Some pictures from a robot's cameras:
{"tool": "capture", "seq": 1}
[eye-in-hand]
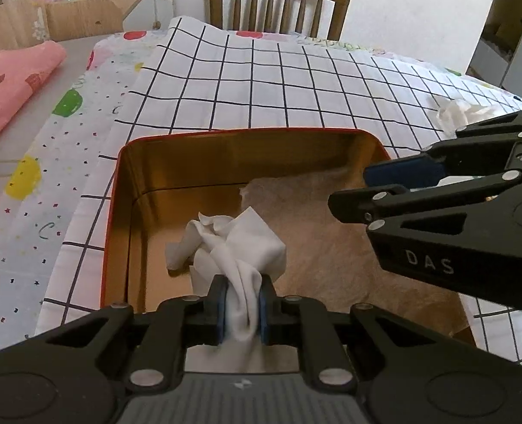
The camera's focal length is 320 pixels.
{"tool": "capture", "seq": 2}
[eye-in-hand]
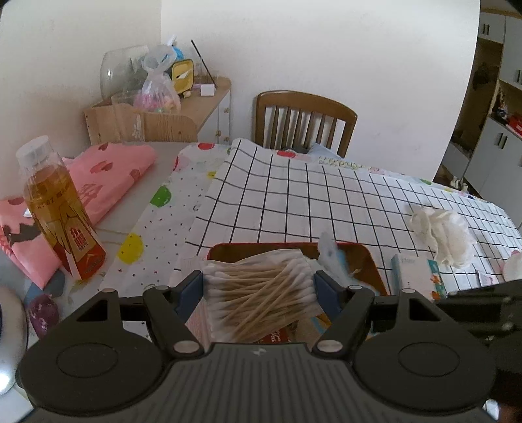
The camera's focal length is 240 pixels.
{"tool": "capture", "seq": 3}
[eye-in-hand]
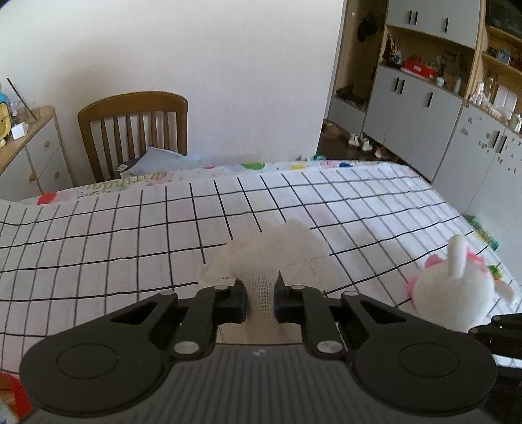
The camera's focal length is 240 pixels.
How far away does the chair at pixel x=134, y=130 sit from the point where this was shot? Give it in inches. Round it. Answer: 33 inches
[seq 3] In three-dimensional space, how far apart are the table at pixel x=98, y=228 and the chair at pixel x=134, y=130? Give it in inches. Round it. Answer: 28 inches
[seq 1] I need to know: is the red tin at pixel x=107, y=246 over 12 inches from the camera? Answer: no
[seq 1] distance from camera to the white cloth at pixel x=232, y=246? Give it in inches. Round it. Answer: 6 inches
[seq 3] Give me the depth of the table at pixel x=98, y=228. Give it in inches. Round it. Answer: 11 inches
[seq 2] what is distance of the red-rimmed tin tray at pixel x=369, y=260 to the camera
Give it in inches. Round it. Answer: 10 inches
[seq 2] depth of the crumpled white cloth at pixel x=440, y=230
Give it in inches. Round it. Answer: 14 inches
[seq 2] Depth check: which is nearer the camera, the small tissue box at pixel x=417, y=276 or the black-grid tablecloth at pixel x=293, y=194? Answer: the small tissue box
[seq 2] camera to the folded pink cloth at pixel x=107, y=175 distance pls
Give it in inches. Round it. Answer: 16 inches
